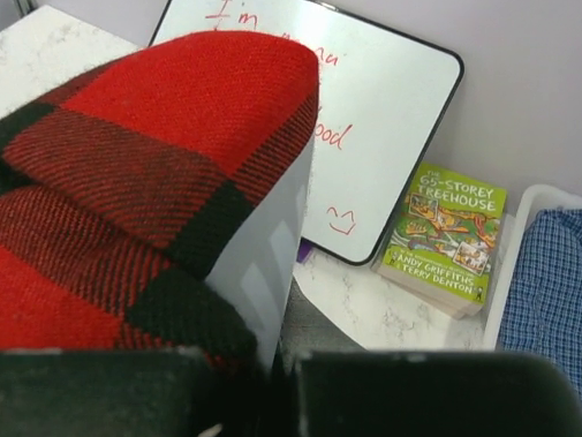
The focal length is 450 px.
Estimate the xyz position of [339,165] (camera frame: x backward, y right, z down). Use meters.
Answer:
(-0.593, 0.063, -0.070)

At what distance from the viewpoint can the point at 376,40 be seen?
580mm

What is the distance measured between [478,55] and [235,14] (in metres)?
0.325

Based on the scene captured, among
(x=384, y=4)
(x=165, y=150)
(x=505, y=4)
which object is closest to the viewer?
(x=165, y=150)

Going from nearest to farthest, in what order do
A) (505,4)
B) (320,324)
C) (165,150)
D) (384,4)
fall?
(165,150) < (320,324) < (505,4) < (384,4)

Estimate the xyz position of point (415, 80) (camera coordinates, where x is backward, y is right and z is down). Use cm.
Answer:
(-57.2, 15.8, -17.6)

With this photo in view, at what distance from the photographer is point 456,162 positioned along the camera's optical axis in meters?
0.684

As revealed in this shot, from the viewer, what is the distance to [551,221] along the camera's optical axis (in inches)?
22.70

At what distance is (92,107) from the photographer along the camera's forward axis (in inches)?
2.60

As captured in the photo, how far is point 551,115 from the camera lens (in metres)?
0.568

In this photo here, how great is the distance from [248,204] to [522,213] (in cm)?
59.1

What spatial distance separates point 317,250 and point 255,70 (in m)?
0.562

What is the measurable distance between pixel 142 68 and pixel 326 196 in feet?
1.741

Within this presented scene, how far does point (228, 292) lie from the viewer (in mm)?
65

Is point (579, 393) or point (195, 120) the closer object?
point (195, 120)

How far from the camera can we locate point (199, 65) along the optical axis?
7.0 cm

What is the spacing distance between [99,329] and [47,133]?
0.031 metres

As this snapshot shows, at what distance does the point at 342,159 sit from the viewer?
59.2cm

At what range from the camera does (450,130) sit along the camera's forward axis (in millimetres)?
649

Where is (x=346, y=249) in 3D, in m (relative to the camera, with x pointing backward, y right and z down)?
(-0.592, 0.071, 0.040)

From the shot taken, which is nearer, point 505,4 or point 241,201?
point 241,201

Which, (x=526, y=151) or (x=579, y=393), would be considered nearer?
(x=579, y=393)
